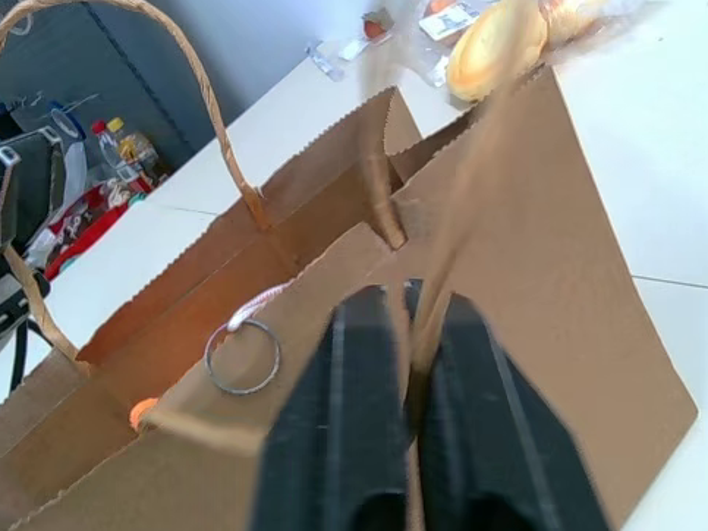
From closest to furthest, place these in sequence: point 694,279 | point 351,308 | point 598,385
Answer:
1. point 351,308
2. point 598,385
3. point 694,279

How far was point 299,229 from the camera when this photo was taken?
0.862ft

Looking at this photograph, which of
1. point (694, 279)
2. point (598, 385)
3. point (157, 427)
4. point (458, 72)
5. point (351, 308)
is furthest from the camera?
point (458, 72)

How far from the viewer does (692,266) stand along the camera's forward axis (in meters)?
0.294

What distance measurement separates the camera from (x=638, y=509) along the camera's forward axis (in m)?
0.229

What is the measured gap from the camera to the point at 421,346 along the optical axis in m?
0.078

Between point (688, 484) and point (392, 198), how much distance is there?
0.591 ft

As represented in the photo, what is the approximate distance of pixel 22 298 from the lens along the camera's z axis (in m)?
0.234

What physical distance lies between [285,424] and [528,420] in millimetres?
28

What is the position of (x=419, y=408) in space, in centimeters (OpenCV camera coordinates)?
(0.9, 1.9, 7.7)

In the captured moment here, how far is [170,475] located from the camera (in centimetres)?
13.1

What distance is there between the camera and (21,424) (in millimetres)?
222

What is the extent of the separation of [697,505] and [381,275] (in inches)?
6.84

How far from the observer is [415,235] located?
140 millimetres

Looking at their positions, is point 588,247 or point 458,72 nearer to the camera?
point 588,247

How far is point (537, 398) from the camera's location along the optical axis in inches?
2.77

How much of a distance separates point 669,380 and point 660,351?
0.52 inches

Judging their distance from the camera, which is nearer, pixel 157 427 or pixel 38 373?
pixel 157 427

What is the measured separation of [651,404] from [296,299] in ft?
0.470

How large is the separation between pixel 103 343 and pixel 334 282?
169 millimetres

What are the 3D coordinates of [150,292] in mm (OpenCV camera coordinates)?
(-84, 11, 242)

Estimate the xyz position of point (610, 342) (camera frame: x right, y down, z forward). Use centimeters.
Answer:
(8.3, 2.5, 18.8)
